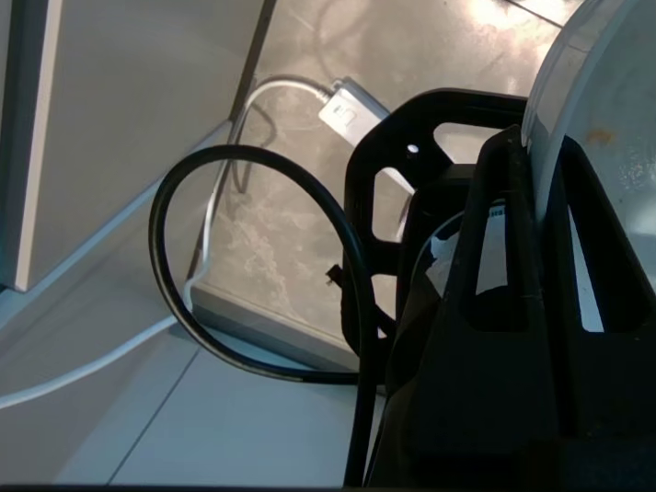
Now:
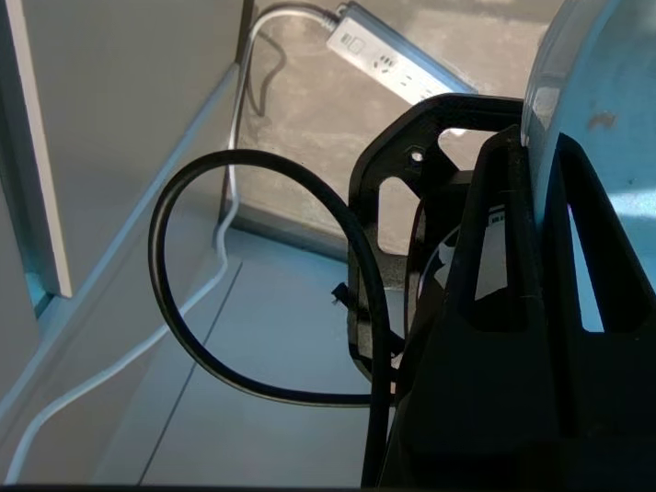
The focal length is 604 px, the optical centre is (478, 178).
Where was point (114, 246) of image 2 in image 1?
[78, 259]
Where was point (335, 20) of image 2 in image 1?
[329, 94]
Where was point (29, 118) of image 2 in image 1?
[41, 52]
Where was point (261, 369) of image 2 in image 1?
[204, 465]
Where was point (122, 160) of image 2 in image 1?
[108, 163]
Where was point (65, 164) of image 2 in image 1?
[58, 127]
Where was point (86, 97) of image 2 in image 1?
[94, 68]
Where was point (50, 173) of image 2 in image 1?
[42, 126]
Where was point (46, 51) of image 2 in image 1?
out of view
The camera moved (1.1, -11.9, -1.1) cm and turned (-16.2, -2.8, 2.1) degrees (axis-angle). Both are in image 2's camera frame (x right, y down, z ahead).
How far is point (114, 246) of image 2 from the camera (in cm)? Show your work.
Match in image 1: (78, 259)
Lens distortion: small
Corrected for the turn = (78, 259) rotated by (16.2, 2.8, -2.1) degrees = (120, 101)
Parallax in y = 101 - 246 = -145 px
Pixels from centre = 101 - 178 = -77 px
Depth = (focal length * move down - pixels from centre * move ahead) / parallax = (604 * (-11.9) - (-77) * (-1.1)) / (-145) = (-7187.6 - 84.7) / (-145) = -7272.3 / (-145) = 50.2 cm
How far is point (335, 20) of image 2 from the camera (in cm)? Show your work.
Match in image 1: (329, 94)
Lens distortion: small
Corrected for the turn = (329, 94) rotated by (16.2, 2.8, -2.1) degrees = (343, -85)
Parallax in y = -85 - 20 = -105 px
Pixels from centre = -85 - 178 = -263 px
Depth = (focal length * move down - pixels from centre * move ahead) / parallax = (604 * (-11.9) - (-263) * (-1.1)) / (-105) = (-7187.6 - 289.3) / (-105) = -7476.9 / (-105) = 71.2 cm
